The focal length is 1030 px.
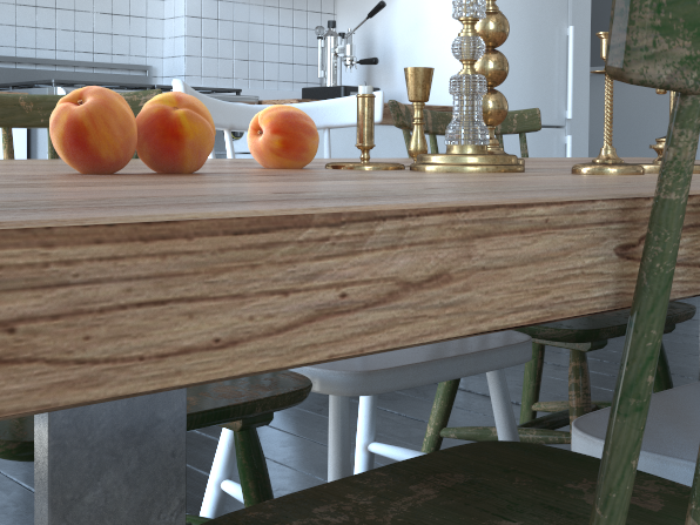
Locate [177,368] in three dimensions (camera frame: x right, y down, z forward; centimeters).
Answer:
(-6, 4, 38)

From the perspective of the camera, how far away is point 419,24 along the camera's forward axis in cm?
380

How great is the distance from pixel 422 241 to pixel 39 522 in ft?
0.79

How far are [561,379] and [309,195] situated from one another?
287 cm

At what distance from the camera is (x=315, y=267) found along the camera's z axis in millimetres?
416

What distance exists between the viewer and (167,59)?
375 cm

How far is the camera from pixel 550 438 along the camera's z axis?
182cm

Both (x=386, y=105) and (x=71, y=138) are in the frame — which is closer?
(x=71, y=138)

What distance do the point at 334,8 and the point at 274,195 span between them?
12.1ft

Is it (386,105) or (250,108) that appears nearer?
(250,108)

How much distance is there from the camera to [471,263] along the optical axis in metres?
0.48

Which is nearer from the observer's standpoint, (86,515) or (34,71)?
(86,515)

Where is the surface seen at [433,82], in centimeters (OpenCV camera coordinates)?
(31, -66, 377)

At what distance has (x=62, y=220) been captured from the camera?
13.6 inches

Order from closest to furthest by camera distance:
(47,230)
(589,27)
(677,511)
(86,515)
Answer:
1. (47,230)
2. (86,515)
3. (677,511)
4. (589,27)

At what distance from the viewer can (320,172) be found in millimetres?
1162

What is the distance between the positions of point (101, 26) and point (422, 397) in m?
1.72

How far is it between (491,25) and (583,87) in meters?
3.02

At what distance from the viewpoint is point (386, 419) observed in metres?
2.84

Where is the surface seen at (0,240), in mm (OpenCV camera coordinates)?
(-110, -7, 325)

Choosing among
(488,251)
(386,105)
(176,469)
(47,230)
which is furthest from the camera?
(386,105)

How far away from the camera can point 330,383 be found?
1400 mm

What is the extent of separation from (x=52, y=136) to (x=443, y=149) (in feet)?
8.90
